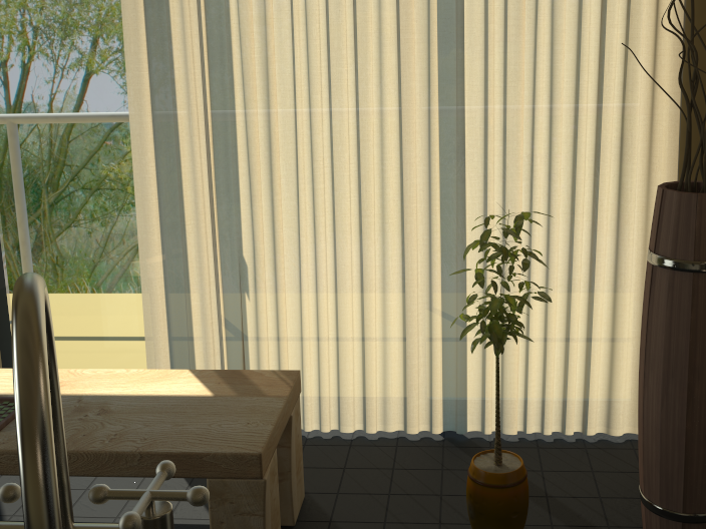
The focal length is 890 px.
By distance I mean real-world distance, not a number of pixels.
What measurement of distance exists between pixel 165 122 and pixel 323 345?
892 mm

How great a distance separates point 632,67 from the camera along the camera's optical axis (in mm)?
2640

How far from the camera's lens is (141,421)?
7.61 ft

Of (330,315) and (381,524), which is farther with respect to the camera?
(330,315)

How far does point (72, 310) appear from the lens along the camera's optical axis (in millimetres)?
3314

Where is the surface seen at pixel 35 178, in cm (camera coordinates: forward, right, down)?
(320, -112, -31)

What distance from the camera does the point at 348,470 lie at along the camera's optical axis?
2856mm

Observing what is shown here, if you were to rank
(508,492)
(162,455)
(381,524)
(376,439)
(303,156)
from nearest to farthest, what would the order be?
1. (162,455)
2. (508,492)
3. (381,524)
4. (303,156)
5. (376,439)

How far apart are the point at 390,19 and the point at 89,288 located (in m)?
1.47

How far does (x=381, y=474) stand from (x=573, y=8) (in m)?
1.56

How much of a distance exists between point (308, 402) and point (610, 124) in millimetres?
1354

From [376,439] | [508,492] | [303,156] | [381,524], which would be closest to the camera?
[508,492]

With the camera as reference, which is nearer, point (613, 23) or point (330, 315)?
point (613, 23)

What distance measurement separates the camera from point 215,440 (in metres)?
2.20

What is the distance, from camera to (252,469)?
213cm

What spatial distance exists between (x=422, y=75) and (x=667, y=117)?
0.77 m

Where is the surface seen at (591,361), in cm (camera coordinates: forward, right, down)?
(290, 78, 32)

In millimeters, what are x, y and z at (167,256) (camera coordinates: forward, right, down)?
(3003, -615, -27)

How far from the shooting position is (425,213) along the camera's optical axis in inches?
113

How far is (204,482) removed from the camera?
9.27 ft

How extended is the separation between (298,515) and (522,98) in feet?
4.62

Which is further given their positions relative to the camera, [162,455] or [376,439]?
[376,439]

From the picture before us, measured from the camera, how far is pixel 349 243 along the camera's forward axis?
2897 mm
